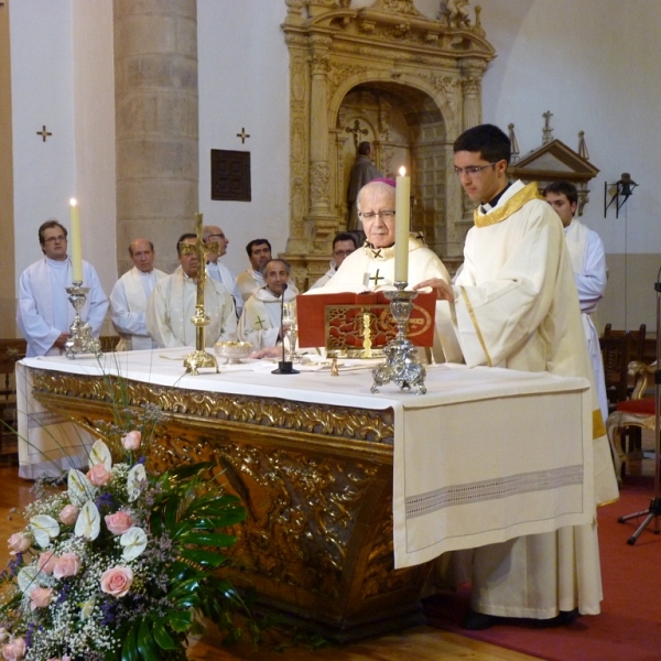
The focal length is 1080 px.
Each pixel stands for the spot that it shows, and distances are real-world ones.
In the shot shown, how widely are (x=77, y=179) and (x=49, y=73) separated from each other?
1.00 metres

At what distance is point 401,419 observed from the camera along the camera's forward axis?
118 inches

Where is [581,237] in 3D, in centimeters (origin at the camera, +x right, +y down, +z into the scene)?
(169, -63, 725)

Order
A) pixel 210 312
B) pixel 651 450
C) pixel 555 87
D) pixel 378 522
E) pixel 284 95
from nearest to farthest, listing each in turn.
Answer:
1. pixel 378 522
2. pixel 210 312
3. pixel 651 450
4. pixel 284 95
5. pixel 555 87

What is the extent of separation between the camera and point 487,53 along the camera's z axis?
13250 mm

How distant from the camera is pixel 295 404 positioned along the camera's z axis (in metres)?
3.33

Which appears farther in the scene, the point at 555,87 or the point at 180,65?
the point at 555,87

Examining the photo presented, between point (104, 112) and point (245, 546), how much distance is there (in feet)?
22.7

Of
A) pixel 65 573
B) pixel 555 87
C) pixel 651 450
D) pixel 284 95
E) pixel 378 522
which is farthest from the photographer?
pixel 555 87

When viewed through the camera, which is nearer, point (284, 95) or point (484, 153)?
point (484, 153)

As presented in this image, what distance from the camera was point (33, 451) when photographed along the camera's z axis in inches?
190

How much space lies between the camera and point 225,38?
36.3ft

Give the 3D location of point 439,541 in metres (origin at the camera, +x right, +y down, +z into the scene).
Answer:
(0.32, 0.62, 3.15)

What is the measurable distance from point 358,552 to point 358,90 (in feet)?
33.2

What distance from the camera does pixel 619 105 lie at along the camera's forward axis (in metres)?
14.9

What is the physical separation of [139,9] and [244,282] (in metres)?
2.68

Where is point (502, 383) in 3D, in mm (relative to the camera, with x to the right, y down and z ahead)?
(540, 167, 3369)

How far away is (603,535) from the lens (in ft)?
18.4

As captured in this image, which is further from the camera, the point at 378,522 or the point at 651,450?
the point at 651,450

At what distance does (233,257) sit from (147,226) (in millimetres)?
1484

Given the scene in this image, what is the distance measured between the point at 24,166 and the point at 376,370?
24.5ft

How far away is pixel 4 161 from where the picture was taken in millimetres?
9891

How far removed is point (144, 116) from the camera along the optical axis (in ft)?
31.6
